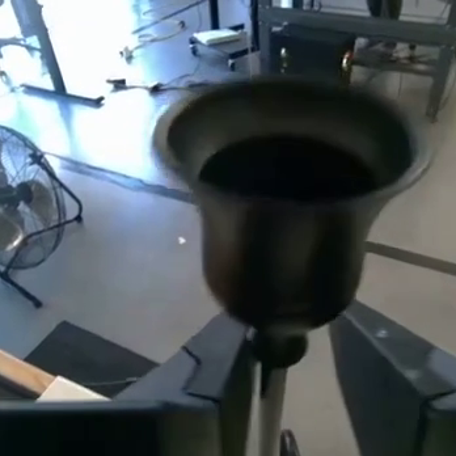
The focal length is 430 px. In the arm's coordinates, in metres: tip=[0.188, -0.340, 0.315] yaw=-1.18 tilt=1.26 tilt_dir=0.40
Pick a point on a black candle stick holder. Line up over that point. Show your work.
Black candle stick holder: pixel (283, 215)
Where the gripper would land: (301, 307)
Error right in the picture ≈ -0.005 m
Error up in the picture ≈ -0.023 m (measured in the arm's xy plane; from this camera angle, the point appears above the landing spot)
Picture right, in the arm's axes = (cos(yaw), sin(yaw)) = (cos(-1.18), sin(-1.18)) = (0.381, -0.925)
Picture up, in the arm's axes = (-sin(yaw), cos(yaw)) = (0.925, 0.381)
Move = error right × picture right + error up × picture up = -0.005 × (0.381, -0.925) + (-0.023) × (0.925, 0.381) = (-0.023, -0.004) m
Target = tip + move = (0.188, -0.340) + (-0.023, -0.004) = (0.165, -0.344) m
Distance to move = √((-0.023)² + (-0.004)²) = 0.023 m
Lined up before the move (within 0.02 m)? 0.023 ≥ 0.02, so no
